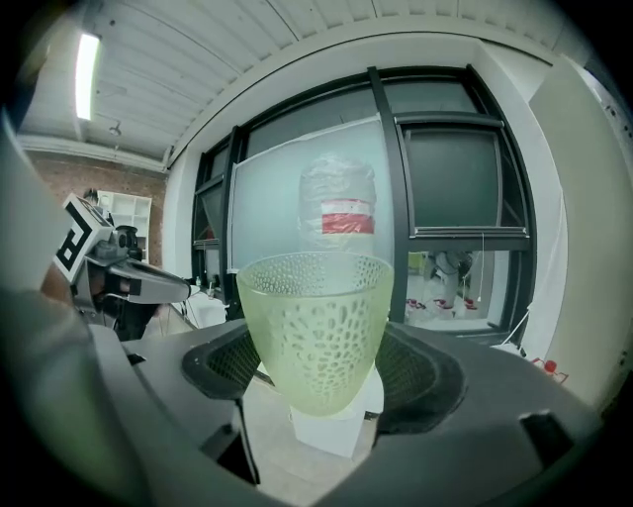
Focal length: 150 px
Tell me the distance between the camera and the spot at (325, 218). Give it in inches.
Around 16.5 in.
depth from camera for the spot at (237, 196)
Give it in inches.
Looks like 61.4 in.
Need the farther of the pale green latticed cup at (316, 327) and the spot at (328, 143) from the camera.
Probably the spot at (328, 143).
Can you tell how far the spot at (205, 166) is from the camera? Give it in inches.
It's 79.8 in away.
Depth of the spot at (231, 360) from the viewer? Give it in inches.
That's 1.8 in.
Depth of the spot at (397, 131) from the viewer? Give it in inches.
The spot at (397, 131) sits about 30.8 in away.
